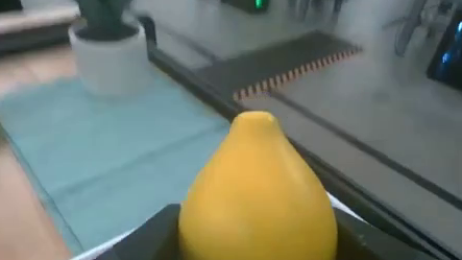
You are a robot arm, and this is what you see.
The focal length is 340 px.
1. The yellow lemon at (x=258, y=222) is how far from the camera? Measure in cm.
~8.1 cm
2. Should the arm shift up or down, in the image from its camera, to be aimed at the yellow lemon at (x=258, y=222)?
up
